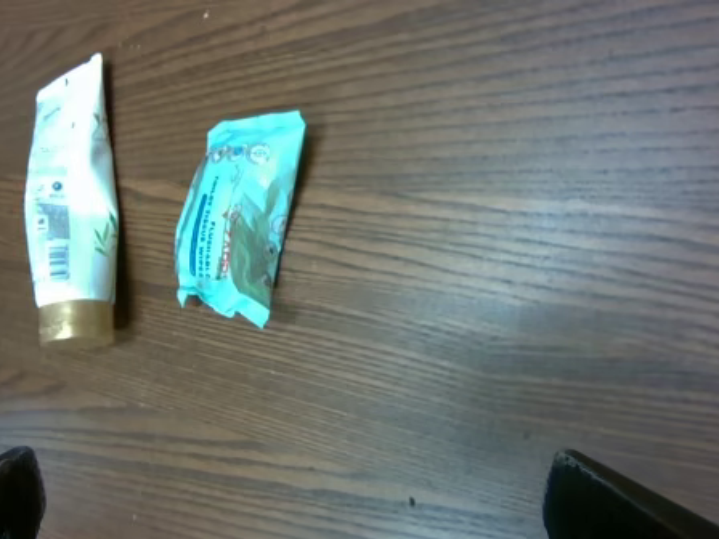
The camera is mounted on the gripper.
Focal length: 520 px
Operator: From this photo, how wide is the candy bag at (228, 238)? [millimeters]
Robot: approx. 61 mm
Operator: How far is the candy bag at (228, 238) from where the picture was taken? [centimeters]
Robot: approx. 29.1 cm
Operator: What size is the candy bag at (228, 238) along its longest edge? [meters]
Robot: approx. 0.121 m
